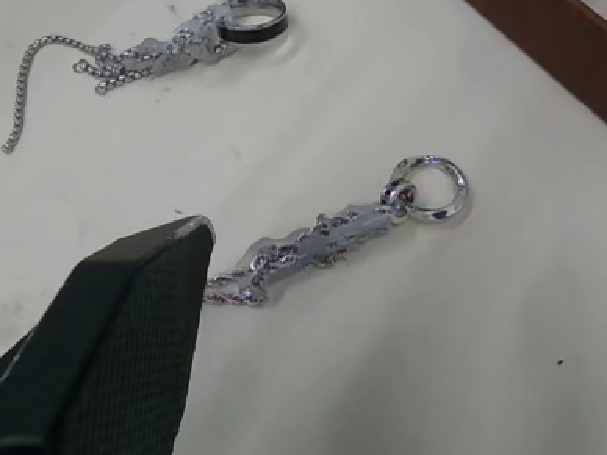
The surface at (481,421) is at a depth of 0.13m.
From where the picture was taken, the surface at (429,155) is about 0.16m away.
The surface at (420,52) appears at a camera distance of 0.18m.
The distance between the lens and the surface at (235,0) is 0.18m.
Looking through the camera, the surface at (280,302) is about 0.15m away.
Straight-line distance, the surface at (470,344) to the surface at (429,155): 0.05m.
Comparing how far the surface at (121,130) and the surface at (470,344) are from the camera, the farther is the surface at (121,130).
